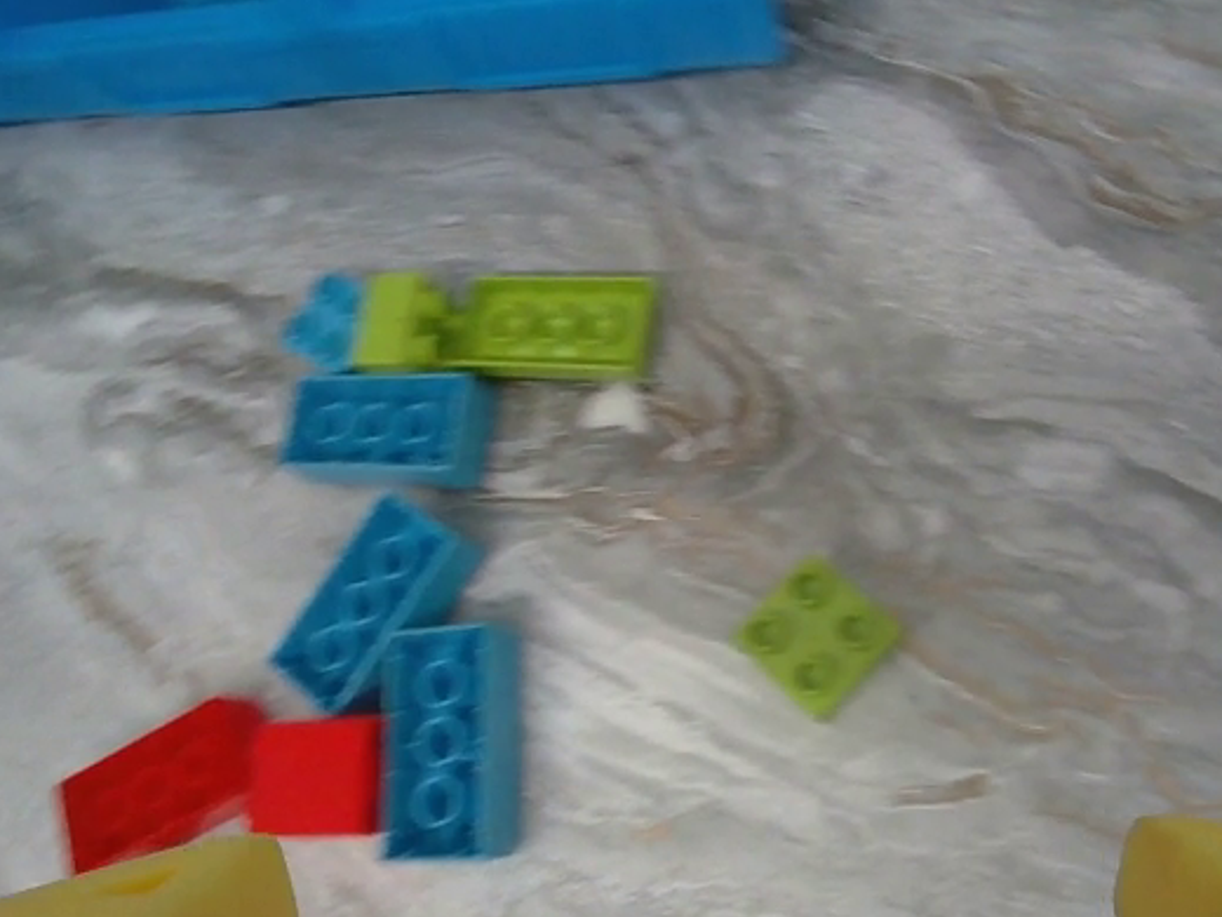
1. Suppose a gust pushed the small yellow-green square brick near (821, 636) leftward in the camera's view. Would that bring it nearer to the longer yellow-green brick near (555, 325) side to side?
yes
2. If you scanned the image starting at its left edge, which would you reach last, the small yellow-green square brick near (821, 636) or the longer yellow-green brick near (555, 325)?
the small yellow-green square brick
